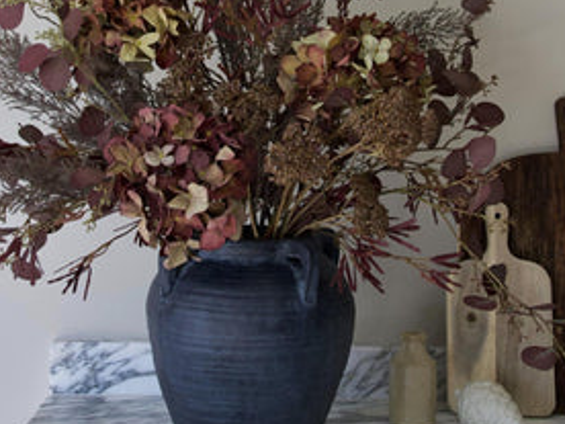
how long is the wooden cutting board at (x=500, y=328) actually, not in the image
Give it in meters. Leave out the unit. 0.32
Estimate how far from the lens the small ceramic bottle at (x=412, y=384) is. Give it in meters. Leave out the unit. 2.72
how wide would u say the wooden cutting board at (x=500, y=328) is
Give it in meters. Leave out the unit. 0.16
What is the distance between the wooden cutting board at (x=500, y=328) and the dark blue ceramic vase at (x=250, y=347), measured point to point, in meters? Leave out the unit. 0.50
